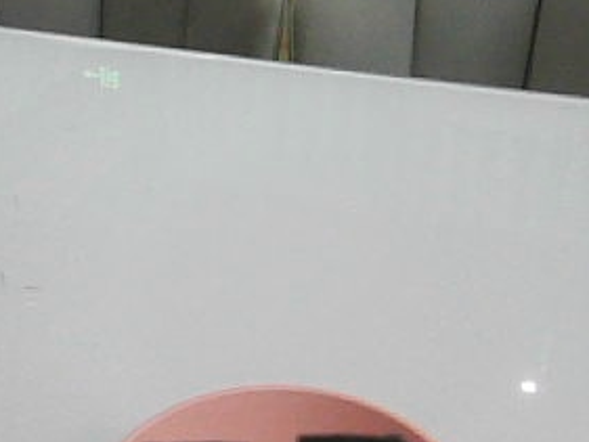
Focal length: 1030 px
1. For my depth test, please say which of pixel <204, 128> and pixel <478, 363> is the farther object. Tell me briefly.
Pixel <204, 128> is deeper.
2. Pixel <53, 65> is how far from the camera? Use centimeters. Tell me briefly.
Looks like 87.3 centimetres.
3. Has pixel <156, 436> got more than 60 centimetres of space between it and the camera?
no
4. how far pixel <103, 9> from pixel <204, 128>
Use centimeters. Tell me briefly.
Just about 52.0 centimetres.
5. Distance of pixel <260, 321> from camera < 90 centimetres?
yes
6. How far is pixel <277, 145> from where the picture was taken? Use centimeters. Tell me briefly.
That's 75.0 centimetres.
